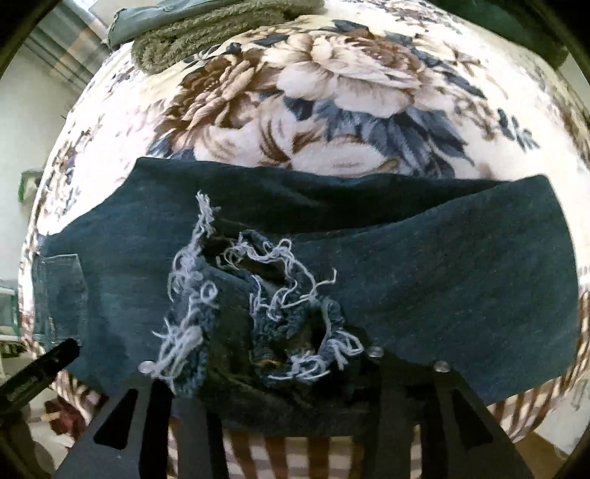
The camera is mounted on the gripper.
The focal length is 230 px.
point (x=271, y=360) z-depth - 8 centimeters
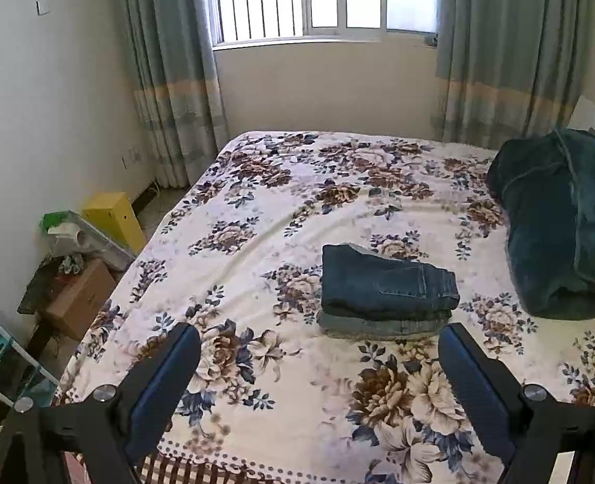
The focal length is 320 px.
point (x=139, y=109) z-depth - 189 centimeters
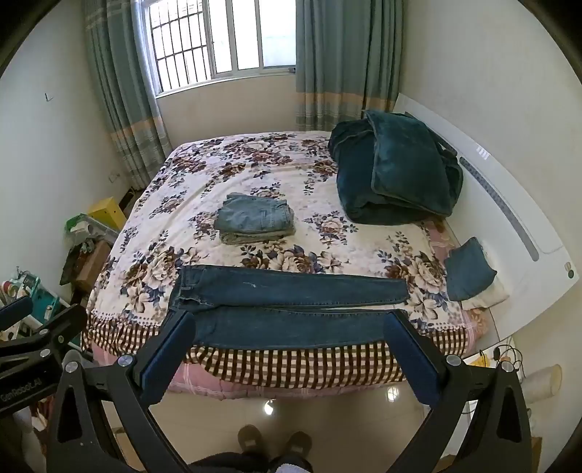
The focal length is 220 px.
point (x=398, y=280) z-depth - 83 centimeters
